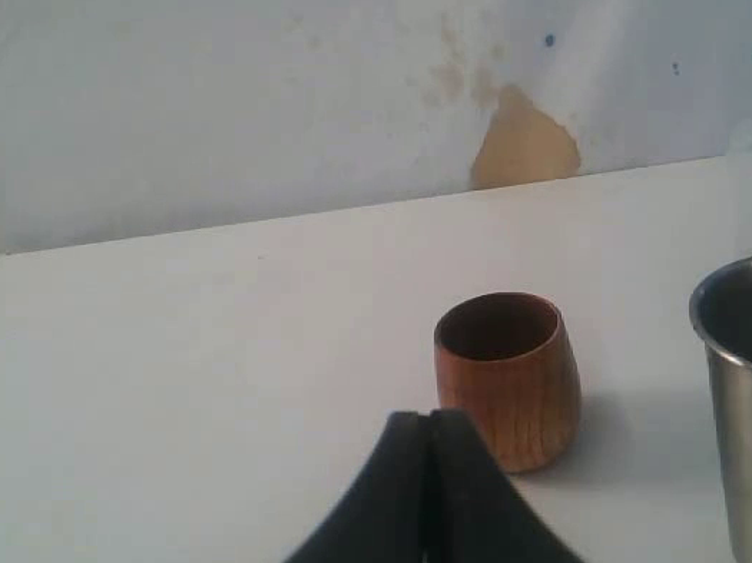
Give a pixel on a brown cup, and its distance along the optical axis in meters. Write "unknown" for anything that's not in the picture. (x=507, y=377), 0.32 m
